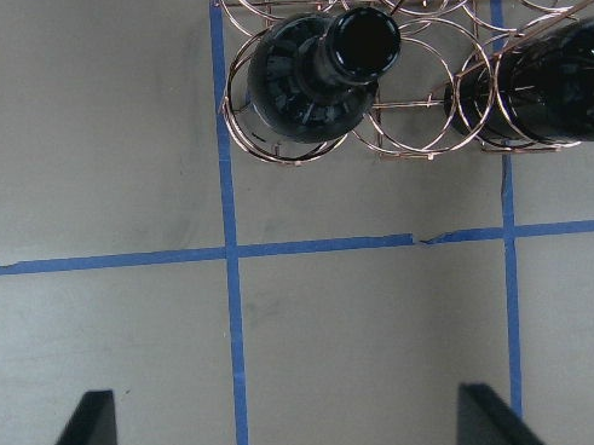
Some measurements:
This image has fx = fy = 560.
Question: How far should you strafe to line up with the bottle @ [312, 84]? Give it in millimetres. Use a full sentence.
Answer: To be in line with the bottle @ [312, 84], the fingertips should slide 22 mm to the right.

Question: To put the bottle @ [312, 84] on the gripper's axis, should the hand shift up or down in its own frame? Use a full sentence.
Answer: In the gripper frame, pointing straight at the bottle @ [312, 84] requires the gripper to move up.

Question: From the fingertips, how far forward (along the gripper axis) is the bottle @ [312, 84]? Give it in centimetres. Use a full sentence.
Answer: The gripper's remaining advance to be level with the bottle @ [312, 84] is 11.5 cm.

